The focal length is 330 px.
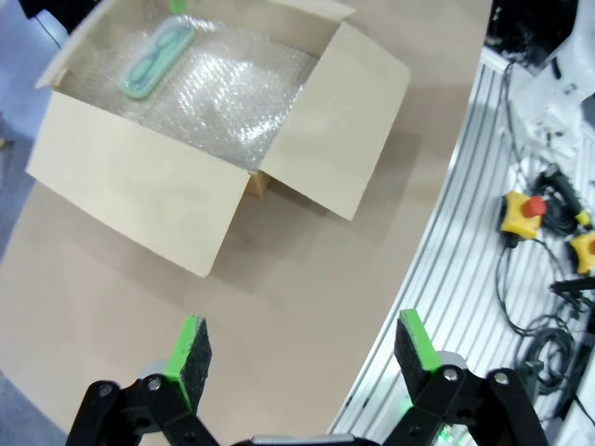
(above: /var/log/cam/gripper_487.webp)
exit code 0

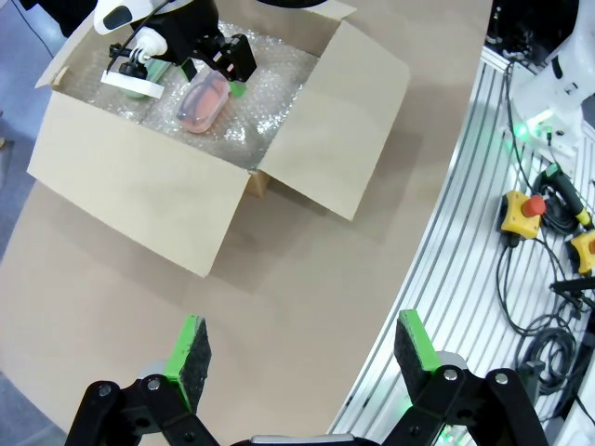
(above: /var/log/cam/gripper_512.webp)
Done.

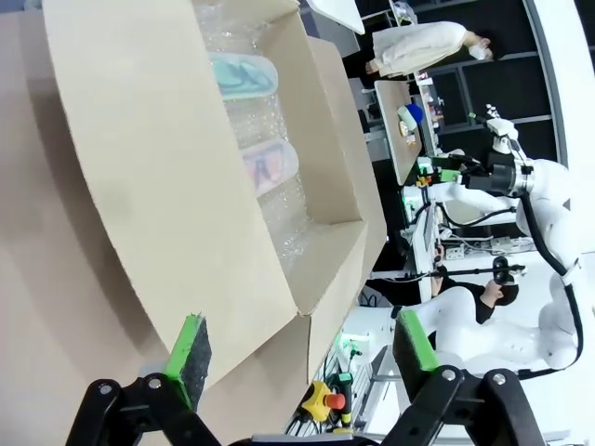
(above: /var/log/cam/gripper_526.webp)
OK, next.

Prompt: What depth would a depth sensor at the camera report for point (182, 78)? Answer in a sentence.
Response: From the viewpoint of this photo, point (182, 78) is 23.8 centimetres away.

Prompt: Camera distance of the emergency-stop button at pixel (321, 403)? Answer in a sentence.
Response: The camera is separated from the emergency-stop button at pixel (321, 403) by 77.0 centimetres.

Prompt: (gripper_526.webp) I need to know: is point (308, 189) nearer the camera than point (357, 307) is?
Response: Yep

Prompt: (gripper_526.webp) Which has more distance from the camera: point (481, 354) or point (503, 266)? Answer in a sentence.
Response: Between point (503, 266) and point (481, 354), the more distant from the lens is point (503, 266).

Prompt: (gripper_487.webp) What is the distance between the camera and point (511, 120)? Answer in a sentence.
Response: From where the picture was taken, point (511, 120) is about 69.3 centimetres away.

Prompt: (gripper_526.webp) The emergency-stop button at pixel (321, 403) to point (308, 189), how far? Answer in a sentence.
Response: The emergency-stop button at pixel (321, 403) and point (308, 189) sit about 53.7 centimetres from each other.

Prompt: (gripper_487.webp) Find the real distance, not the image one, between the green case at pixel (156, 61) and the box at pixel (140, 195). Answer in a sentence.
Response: The straight-line distance between the green case at pixel (156, 61) and the box at pixel (140, 195) is 24.6 centimetres.

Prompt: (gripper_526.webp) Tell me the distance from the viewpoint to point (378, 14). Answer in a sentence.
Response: Looking through the camera, point (378, 14) is about 381.8 centimetres away.

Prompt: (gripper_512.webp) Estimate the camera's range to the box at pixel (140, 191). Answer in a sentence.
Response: Looking through the camera, the box at pixel (140, 191) is about 36.4 centimetres away.

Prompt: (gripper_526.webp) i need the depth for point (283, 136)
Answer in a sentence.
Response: Point (283, 136) appears at a camera distance of 52.2 centimetres.

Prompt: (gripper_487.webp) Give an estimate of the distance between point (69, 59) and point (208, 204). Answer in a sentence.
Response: Between point (69, 59) and point (208, 204), the distance is 33.0 centimetres.

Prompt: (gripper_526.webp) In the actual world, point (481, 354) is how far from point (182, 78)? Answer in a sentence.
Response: The distance of point (481, 354) from point (182, 78) is about 92.2 centimetres.

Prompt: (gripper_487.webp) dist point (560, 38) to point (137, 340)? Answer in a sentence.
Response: The distance separating point (560, 38) and point (137, 340) is roughly 307.4 centimetres.

